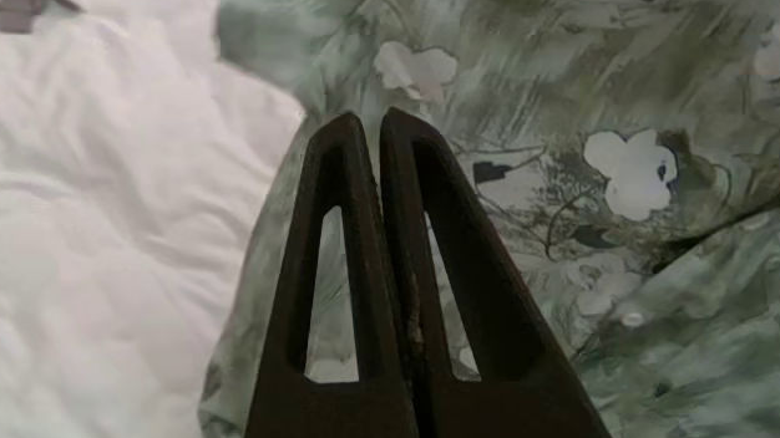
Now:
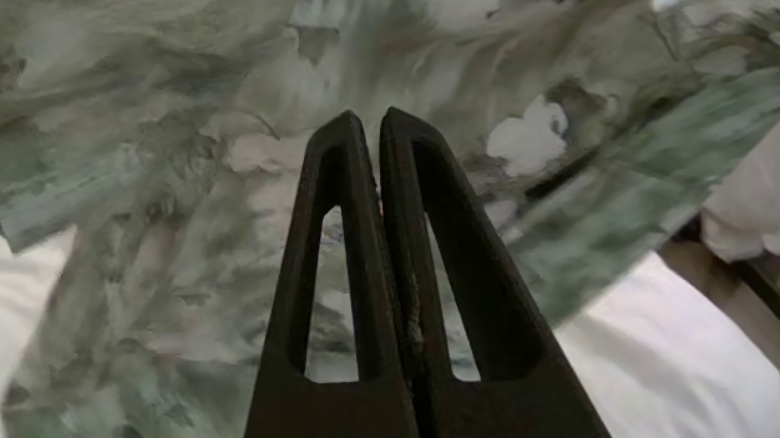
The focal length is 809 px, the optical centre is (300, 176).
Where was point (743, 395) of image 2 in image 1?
out of view
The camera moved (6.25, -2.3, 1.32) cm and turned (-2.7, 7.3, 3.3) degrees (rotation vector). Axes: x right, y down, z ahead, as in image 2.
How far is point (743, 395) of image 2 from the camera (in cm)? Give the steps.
Same point in image 1: out of view, so can't triangulate
Estimated depth ~ 76.3 cm
